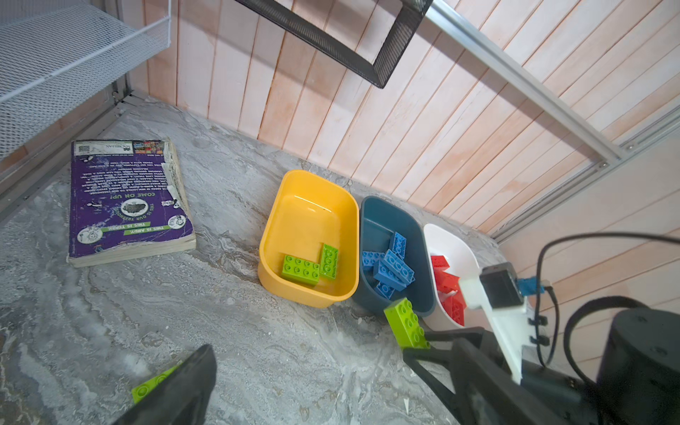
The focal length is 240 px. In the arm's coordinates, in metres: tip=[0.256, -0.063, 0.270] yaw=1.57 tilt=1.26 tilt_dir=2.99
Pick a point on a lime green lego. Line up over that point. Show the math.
Lime green lego: at (409, 334)
Where the gripper would land: below the picture
Error right in the picture ≈ 0.168 m
Error up in the picture ≈ 0.076 m
Picture right, in the arm's axes = (cos(yaw), sin(yaw)) = (cos(1.57), sin(1.57)) = (0.001, 1.000)
Picture up, in the arm's axes = (-sin(yaw), cos(yaw)) = (-1.000, 0.001)
Move = error right * picture right + error up * picture up = 0.168 * (0.001, 1.000) + 0.076 * (-1.000, 0.001) = (-0.076, 0.168) m
New position = tip + move = (0.256, -0.063) + (-0.076, 0.168) = (0.180, 0.105) m
Length of the move = sqrt((-0.076)^2 + 0.168^2) = 0.184 m
Already lined up (within 0.02 m)? 0.184 >= 0.02, so no
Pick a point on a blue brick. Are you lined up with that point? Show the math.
Blue brick: at (393, 261)
Where the gripper would land: below the picture
Error right in the picture ≈ 0.226 m
Error up in the picture ≈ 0.230 m
Picture right, in the arm's axes = (cos(yaw), sin(yaw)) = (cos(1.57), sin(1.57)) = (0.001, 1.000)
Picture up, in the arm's axes = (-sin(yaw), cos(yaw)) = (-1.000, 0.001)
Move = error right * picture right + error up * picture up = 0.226 * (0.001, 1.000) + 0.230 * (-1.000, 0.001) = (-0.230, 0.226) m
New position = tip + move = (0.256, -0.063) + (-0.230, 0.226) = (0.026, 0.163) m
Length of the move = sqrt((-0.230)^2 + 0.226^2) = 0.322 m
Lined up (within 0.02 m)? 0.322 >= 0.02, so no
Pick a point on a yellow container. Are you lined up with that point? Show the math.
Yellow container: at (315, 210)
Where the gripper would land: below the picture
Error right in the picture ≈ 0.081 m
Error up in the picture ≈ 0.347 m
Picture right, in the arm's axes = (cos(yaw), sin(yaw)) = (cos(1.57), sin(1.57)) = (0.001, 1.000)
Picture up, in the arm's axes = (-sin(yaw), cos(yaw)) = (-1.000, 0.001)
Move = error right * picture right + error up * picture up = 0.081 * (0.001, 1.000) + 0.347 * (-1.000, 0.001) = (-0.347, 0.081) m
New position = tip + move = (0.256, -0.063) + (-0.347, 0.081) = (-0.091, 0.018) m
Length of the move = sqrt((-0.347)^2 + 0.081^2) = 0.356 m
Lined up (within 0.02 m)? 0.356 >= 0.02, so no
